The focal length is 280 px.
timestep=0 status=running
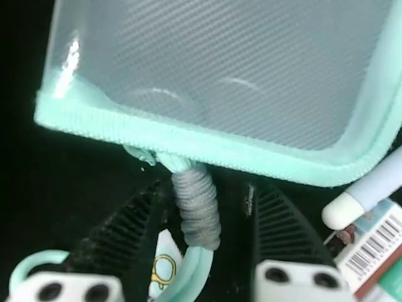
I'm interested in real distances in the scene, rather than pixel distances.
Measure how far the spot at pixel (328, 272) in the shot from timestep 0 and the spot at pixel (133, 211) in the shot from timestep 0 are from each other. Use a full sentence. The spot at pixel (133, 211) in the shot from timestep 0 lies at a distance from the spot at pixel (328, 272) in the shot from timestep 0 of about 3.0 inches.
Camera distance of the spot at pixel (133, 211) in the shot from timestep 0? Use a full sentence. From where the picture was taken, the spot at pixel (133, 211) in the shot from timestep 0 is about 4.6 inches away.
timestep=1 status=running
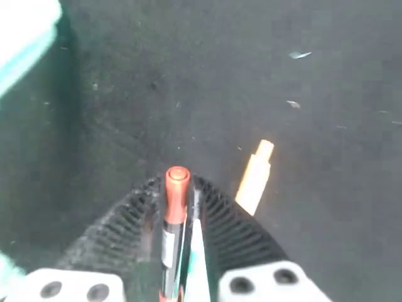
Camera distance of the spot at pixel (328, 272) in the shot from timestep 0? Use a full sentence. The picture puts the spot at pixel (328, 272) in the shot from timestep 0 at a depth of 3.4 inches.
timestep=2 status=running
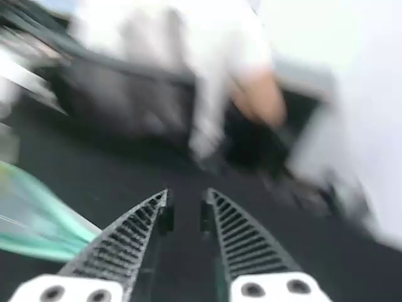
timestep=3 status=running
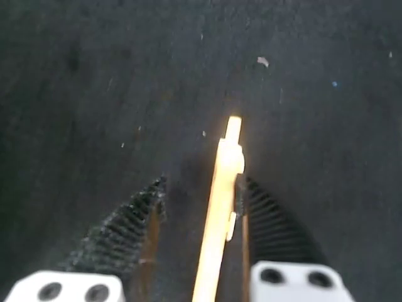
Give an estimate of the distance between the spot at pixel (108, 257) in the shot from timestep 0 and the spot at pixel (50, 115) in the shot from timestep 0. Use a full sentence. The 3D distance between the spot at pixel (108, 257) in the shot from timestep 0 and the spot at pixel (50, 115) in the shot from timestep 0 comes to 2.4 inches.
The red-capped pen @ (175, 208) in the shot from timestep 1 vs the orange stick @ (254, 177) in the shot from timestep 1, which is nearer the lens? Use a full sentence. Weighing the red-capped pen @ (175, 208) in the shot from timestep 1 against the orange stick @ (254, 177) in the shot from timestep 1 for camera distance, the nearer is the red-capped pen.
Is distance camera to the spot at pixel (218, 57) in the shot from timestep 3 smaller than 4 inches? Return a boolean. false
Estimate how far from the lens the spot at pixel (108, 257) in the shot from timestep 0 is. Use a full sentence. The range from the camera to the spot at pixel (108, 257) in the shot from timestep 0 is 3.8 inches.
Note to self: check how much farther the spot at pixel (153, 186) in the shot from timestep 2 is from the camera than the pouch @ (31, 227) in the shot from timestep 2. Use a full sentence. From the camera, the spot at pixel (153, 186) in the shot from timestep 2 is more distant than the pouch @ (31, 227) in the shot from timestep 2 by 4.0 inches.
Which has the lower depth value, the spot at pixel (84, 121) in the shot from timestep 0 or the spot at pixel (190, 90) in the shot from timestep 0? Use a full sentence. For the spot at pixel (84, 121) in the shot from timestep 0 versus the spot at pixel (190, 90) in the shot from timestep 0, closer to the camera is the spot at pixel (84, 121) in the shot from timestep 0.
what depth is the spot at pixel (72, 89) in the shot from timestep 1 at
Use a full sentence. The spot at pixel (72, 89) in the shot from timestep 1 has a depth from the camera of 6.2 inches.
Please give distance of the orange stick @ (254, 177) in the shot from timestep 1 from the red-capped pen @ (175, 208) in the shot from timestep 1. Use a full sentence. From the orange stick @ (254, 177) in the shot from timestep 1 to the red-capped pen @ (175, 208) in the shot from timestep 1 it is 2.6 inches.
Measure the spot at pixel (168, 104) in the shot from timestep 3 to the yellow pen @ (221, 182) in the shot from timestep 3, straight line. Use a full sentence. The straight-line distance between the spot at pixel (168, 104) in the shot from timestep 3 and the yellow pen @ (221, 182) in the shot from timestep 3 is 1.7 inches.
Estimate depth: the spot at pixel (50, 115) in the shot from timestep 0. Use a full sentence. From where the picture was taken, the spot at pixel (50, 115) in the shot from timestep 0 is about 4.4 inches away.
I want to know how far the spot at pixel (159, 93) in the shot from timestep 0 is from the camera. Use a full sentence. The picture puts the spot at pixel (159, 93) in the shot from timestep 0 at a depth of 5.6 inches.
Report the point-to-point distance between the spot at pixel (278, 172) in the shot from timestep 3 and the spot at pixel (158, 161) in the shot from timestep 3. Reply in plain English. Straight-line distance, the spot at pixel (278, 172) in the shot from timestep 3 to the spot at pixel (158, 161) in the shot from timestep 3: 2.3 inches.
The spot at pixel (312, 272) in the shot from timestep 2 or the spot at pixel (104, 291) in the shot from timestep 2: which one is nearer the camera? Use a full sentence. Of the spot at pixel (312, 272) in the shot from timestep 2 and the spot at pixel (104, 291) in the shot from timestep 2, the lower depth value goes to the spot at pixel (104, 291) in the shot from timestep 2.
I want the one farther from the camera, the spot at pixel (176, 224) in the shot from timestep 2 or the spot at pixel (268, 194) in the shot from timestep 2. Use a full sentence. Of the spot at pixel (176, 224) in the shot from timestep 2 and the spot at pixel (268, 194) in the shot from timestep 2, the more remote from the camera is the spot at pixel (268, 194) in the shot from timestep 2.
